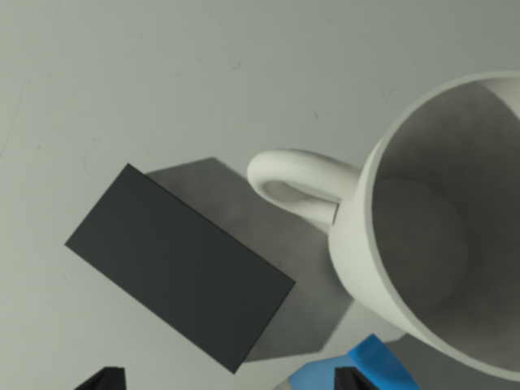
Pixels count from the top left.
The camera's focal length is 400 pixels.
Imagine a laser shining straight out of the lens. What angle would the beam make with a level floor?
79°
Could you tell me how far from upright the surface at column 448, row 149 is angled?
3°
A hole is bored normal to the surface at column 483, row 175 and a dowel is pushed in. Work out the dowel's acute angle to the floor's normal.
87°
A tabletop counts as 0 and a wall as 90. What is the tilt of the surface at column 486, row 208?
87°
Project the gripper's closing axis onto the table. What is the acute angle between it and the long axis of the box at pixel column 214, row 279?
35°
